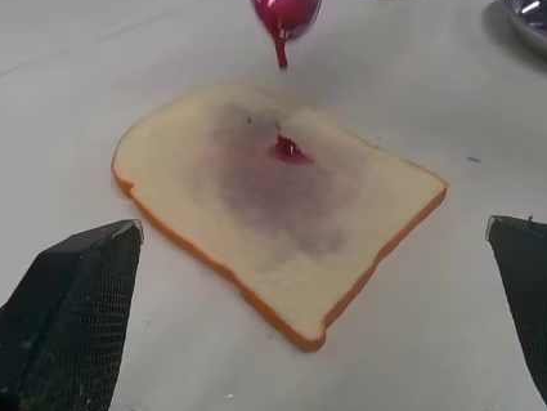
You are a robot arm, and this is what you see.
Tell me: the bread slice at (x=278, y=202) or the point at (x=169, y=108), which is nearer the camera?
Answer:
bread slice at (x=278, y=202)
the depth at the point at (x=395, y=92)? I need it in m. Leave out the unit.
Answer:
0.300
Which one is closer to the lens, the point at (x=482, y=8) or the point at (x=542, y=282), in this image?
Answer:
point at (x=542, y=282)
